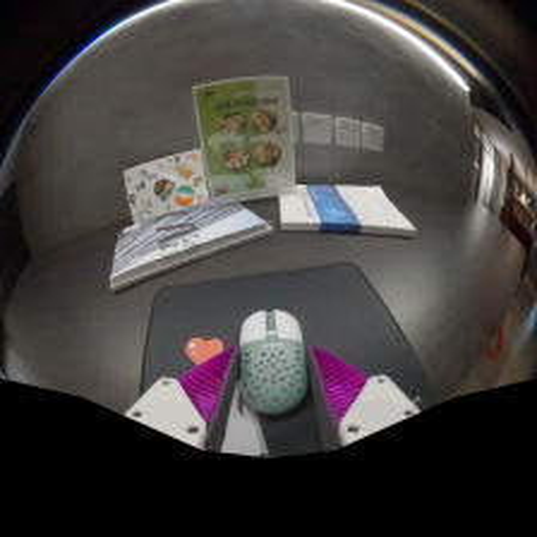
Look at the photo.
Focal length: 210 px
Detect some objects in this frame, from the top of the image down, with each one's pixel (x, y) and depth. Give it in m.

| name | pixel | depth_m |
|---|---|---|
| white wall socket | [317, 128] | 0.474 |
| white wall socket | [348, 133] | 0.495 |
| green menu sign | [245, 133] | 0.394 |
| white wall socket | [372, 135] | 0.505 |
| white patterned card | [157, 188] | 0.441 |
| white book | [310, 207] | 0.424 |
| white book | [171, 240] | 0.354 |
| black mouse pad | [336, 308] | 0.240 |

